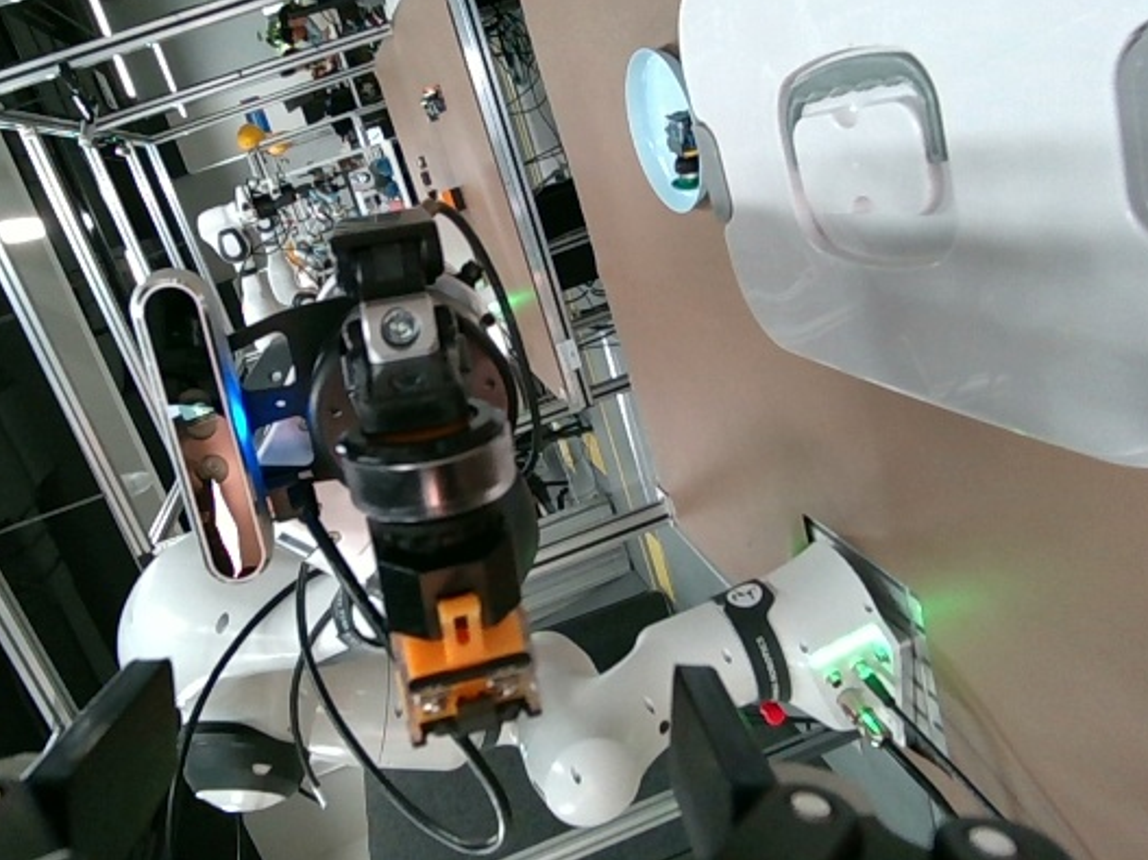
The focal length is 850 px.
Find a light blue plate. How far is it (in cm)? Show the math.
Position in the image: (658, 96)
Endpoints: (646, 48), (678, 212)
Span in pixels = √((678 - 646)² + (212 - 48)²) = 167 px
True span ≈ 18.6 cm
Depth = focal length · true span / span in pixels = 850 · 18.6 / 167 = 94.7 cm
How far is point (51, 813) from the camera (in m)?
0.110
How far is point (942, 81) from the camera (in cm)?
31.2
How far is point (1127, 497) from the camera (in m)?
0.497
